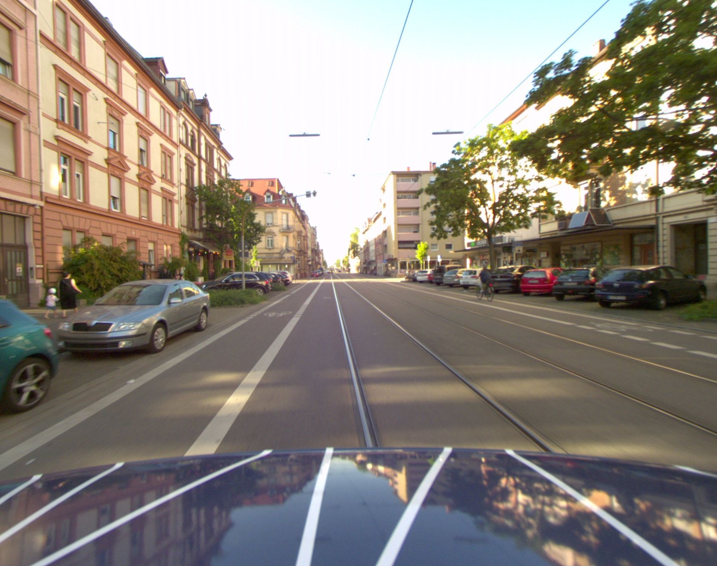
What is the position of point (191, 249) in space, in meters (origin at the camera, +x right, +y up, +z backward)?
(-14.65, 2.94, -29.23)

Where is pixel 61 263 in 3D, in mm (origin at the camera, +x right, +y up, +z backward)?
(-13733, 866, -14945)

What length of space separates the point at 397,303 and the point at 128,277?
13699 mm

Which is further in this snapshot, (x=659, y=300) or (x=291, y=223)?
(x=291, y=223)

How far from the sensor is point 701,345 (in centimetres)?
791

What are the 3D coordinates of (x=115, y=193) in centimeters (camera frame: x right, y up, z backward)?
(-1415, 517, -1898)

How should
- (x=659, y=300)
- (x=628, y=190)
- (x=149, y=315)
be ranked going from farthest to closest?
(x=628, y=190), (x=659, y=300), (x=149, y=315)

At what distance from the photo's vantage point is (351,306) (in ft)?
50.6

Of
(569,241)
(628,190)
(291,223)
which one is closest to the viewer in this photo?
(628,190)

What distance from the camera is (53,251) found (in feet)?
47.5

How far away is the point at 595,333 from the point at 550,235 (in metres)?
22.6

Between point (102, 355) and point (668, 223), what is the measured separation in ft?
81.9

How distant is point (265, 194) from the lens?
58068 millimetres

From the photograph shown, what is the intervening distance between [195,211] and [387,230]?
43.4 m

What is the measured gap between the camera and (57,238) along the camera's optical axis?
578 inches

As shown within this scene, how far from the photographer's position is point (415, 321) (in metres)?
11.0

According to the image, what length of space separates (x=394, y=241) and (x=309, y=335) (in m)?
51.5

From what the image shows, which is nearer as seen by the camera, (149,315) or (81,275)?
(149,315)

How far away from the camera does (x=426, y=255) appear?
56.7 meters

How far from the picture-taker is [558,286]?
15922 millimetres

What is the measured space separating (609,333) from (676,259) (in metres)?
14.7

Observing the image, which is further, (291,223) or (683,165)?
(291,223)

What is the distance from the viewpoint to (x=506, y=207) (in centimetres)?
2318
